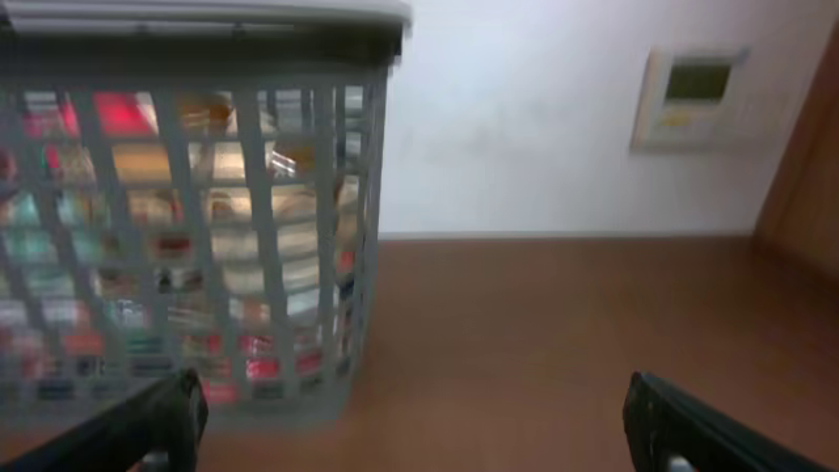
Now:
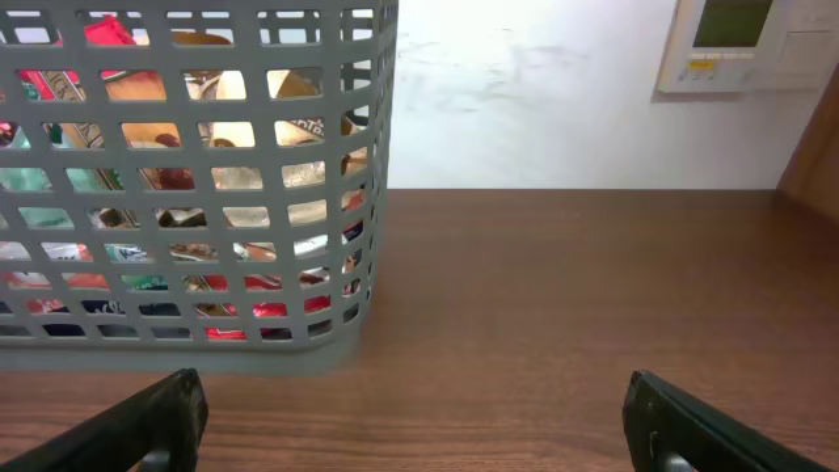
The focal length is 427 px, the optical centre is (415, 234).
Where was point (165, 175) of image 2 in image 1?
[165, 240]
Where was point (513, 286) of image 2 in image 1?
[502, 336]
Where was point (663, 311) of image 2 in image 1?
[650, 358]
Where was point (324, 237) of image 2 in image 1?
[316, 299]
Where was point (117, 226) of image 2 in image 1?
[115, 287]
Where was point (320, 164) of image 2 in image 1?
[313, 229]
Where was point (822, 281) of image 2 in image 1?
[801, 325]
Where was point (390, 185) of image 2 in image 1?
[381, 239]
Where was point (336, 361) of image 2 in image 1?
[328, 417]
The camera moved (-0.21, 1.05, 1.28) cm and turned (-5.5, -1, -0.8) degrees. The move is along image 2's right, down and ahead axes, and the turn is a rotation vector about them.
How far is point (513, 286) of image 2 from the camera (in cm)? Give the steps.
In image 1: (502, 336)
Lens distortion: small
Corrected for the turn = (502, 336) rotated by (5.5, 1, 0.8) degrees = (507, 295)
Shift in y = 295 - 286 = 9 px, too small to triangulate
Depth ≈ 41.7 cm
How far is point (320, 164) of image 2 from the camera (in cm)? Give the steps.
In image 1: (313, 229)
Lens distortion: small
Corrected for the turn = (313, 229) rotated by (5.5, 1, 0.8) degrees = (321, 187)
Shift in y = 187 - 164 = 23 px
Pixels from centre = 187 - 234 = -47 px
Depth = (focal length · move down - pixels from centre · move ahead) / shift = (427 · 1.05 - (-47) · 1.28) / 23 = (448.35 - (-60.16)) / 23 = 508.51 / 23 = 22.1 cm
